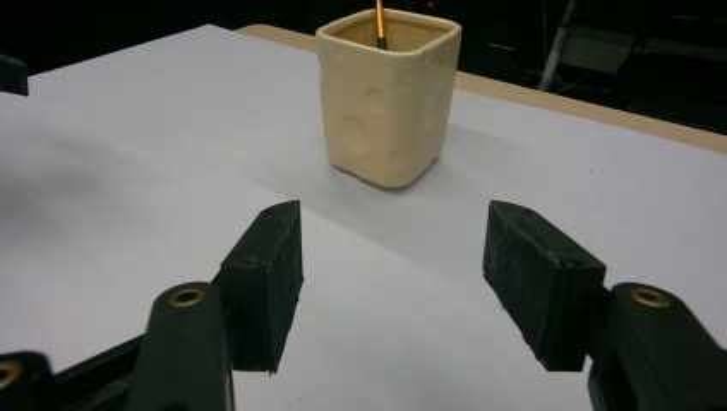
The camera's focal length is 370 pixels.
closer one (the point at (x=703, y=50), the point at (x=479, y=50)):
the point at (x=703, y=50)
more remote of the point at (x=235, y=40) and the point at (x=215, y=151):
the point at (x=235, y=40)
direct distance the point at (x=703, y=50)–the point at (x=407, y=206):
55.0in
